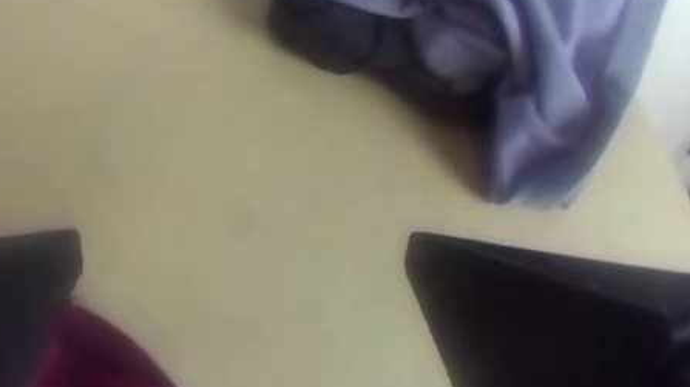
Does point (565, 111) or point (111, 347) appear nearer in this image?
point (111, 347)

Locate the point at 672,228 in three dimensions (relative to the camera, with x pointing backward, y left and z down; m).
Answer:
(-0.260, -0.187, 0.027)

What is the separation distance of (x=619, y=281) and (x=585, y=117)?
175 millimetres

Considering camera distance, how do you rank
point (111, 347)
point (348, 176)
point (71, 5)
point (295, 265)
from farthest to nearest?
point (71, 5) > point (348, 176) > point (295, 265) > point (111, 347)

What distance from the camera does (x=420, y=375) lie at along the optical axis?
7.65 inches

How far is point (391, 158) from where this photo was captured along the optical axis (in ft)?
0.814

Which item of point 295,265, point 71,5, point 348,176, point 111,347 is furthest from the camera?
point 71,5

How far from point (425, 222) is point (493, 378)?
0.494 ft

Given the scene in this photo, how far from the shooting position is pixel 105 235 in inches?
7.72

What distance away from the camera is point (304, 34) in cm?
25.9

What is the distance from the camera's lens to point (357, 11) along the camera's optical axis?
0.805 ft

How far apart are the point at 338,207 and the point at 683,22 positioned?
86.6 cm

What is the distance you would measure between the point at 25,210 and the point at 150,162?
0.059 metres

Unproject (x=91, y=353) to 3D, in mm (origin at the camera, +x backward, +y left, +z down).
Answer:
(-158, 81, 57)

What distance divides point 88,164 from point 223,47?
9.8cm

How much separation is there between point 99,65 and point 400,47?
0.152 m

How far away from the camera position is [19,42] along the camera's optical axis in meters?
0.240

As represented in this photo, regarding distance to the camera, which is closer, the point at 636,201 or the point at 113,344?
the point at 113,344

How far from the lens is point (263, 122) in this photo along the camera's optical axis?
244 mm

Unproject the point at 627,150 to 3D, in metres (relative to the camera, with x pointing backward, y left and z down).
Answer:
(-0.284, -0.170, -0.019)

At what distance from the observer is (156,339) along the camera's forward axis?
0.179m

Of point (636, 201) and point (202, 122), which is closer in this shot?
point (202, 122)

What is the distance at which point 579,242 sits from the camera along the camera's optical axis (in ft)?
0.795
